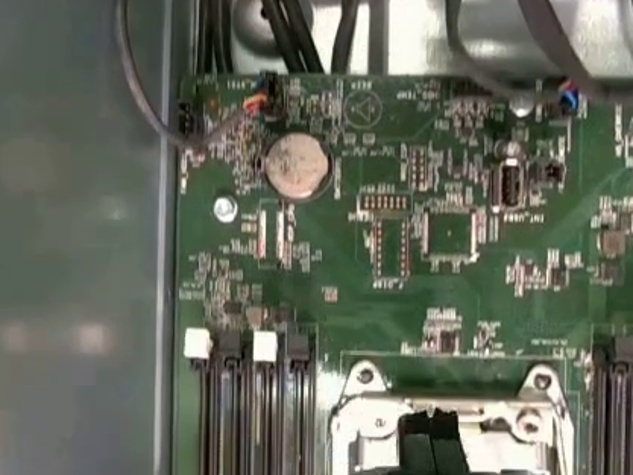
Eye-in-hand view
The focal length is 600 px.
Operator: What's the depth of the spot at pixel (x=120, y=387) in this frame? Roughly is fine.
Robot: 0.17 meters.
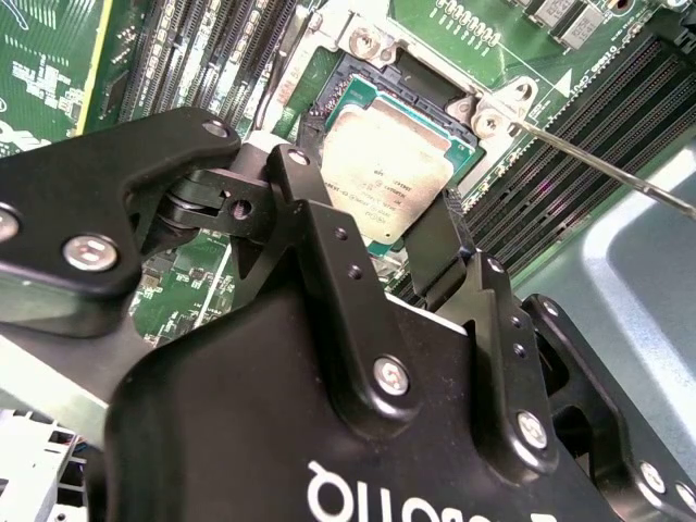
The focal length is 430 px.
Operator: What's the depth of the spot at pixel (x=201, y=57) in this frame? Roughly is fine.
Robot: 0.12 meters.
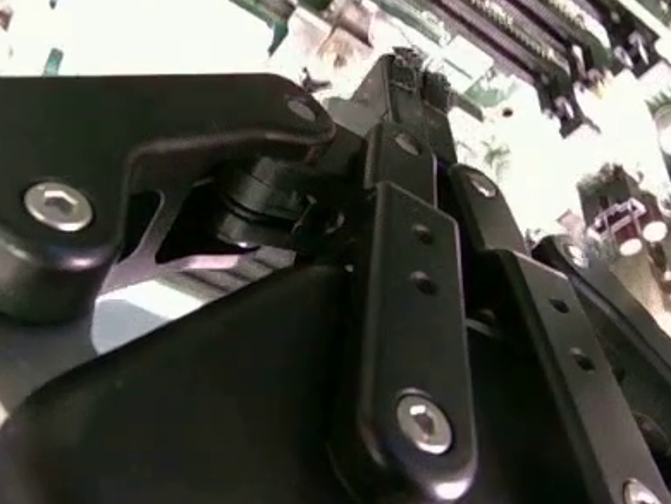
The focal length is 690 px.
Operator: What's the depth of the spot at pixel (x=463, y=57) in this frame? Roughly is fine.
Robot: 0.16 meters.
